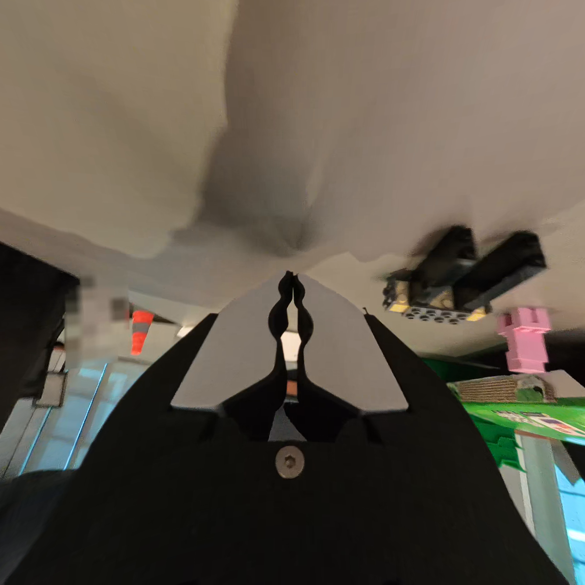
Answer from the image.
is the spot at pixel (394, 188) nearer to camera compared to the spot at pixel (515, 116)
=> Nope
how far behind the spot at pixel (192, 102), depth-wise, is the spot at pixel (112, 380)? Answer in centimetres. Reply in plain English.
=> Looks like 378.5 cm.
Could you work out the distance between the spot at pixel (192, 102) and the spot at pixel (112, 380)? Answer in centimetres. Reply in plain English.
=> 492.2 cm or so.
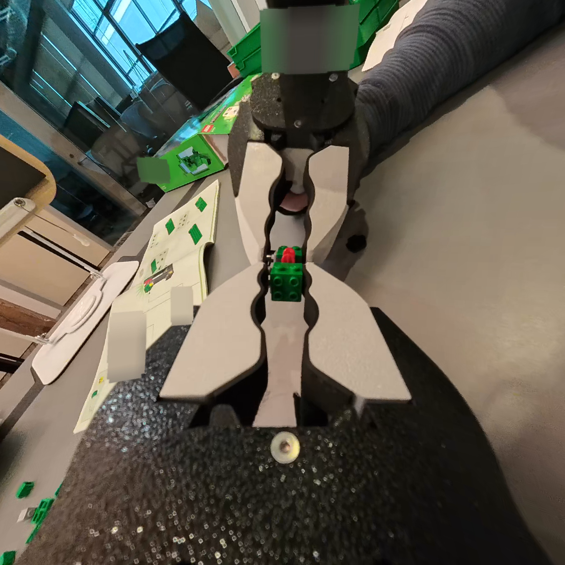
is the spot at pixel (154, 242) nearer to camera compared to the spot at pixel (389, 357)
=> Nope
how far behind the spot at pixel (404, 210), depth-wise, is the spot at pixel (382, 16)? Answer in centimetres. Reply in plain English.
=> Looks like 21.8 cm.
Could you work out the distance between the spot at pixel (389, 357) and the spot at pixel (404, 210)? Answer in centimetres. Reply in plain English.
=> 15.6 cm or so.
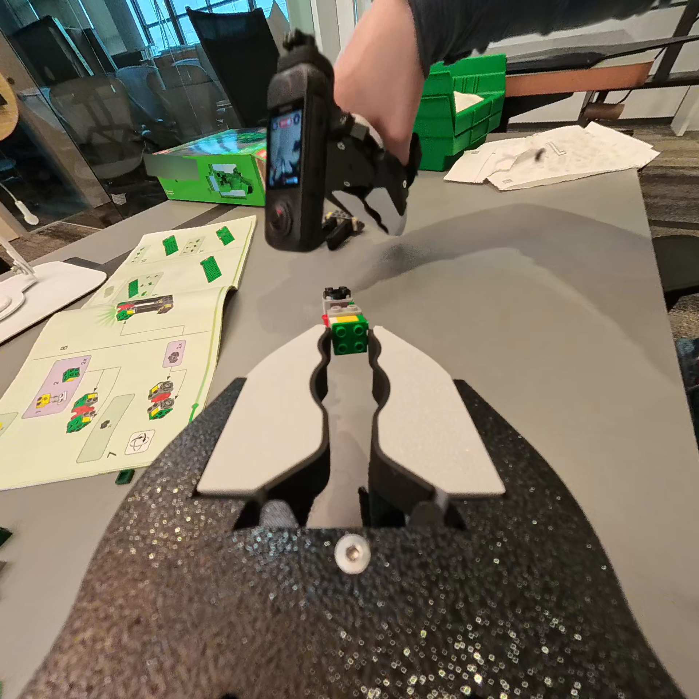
is the spot at pixel (204, 5) nearer to camera compared to the spot at pixel (289, 245)
=> Nope
how far behind the spot at pixel (88, 366), depth-wise, is the spot at pixel (344, 27)? Answer in centimetres. Reply in plain English.
=> Looks like 305.7 cm.
Could you work out the distance between the spot at pixel (435, 123) and the spot at pixel (344, 27)? Answer in centimetres. Reply in plain English.
=> 434.3 cm or so.
